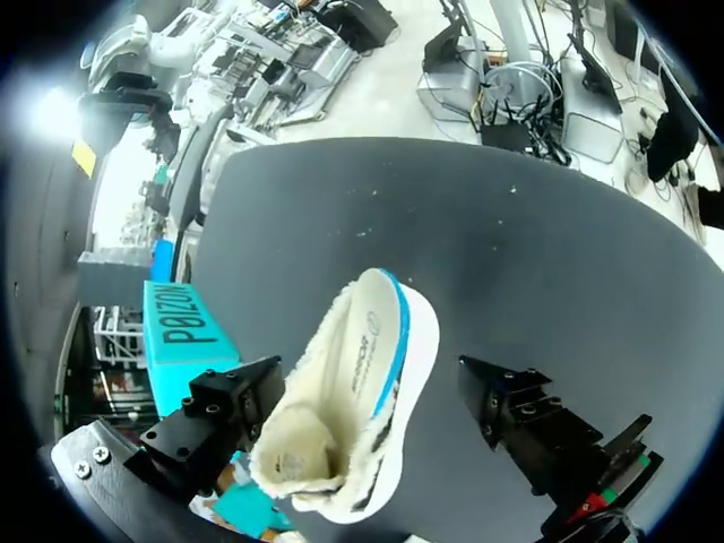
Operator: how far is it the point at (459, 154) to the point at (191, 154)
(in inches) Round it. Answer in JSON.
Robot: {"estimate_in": 69}
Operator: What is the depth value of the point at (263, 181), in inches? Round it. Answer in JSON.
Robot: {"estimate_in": 14}
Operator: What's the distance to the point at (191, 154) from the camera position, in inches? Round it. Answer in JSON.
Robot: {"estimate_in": 44}
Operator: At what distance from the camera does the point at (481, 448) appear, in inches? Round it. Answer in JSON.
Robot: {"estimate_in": 5}
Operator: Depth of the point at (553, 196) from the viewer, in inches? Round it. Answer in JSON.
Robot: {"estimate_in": 5}
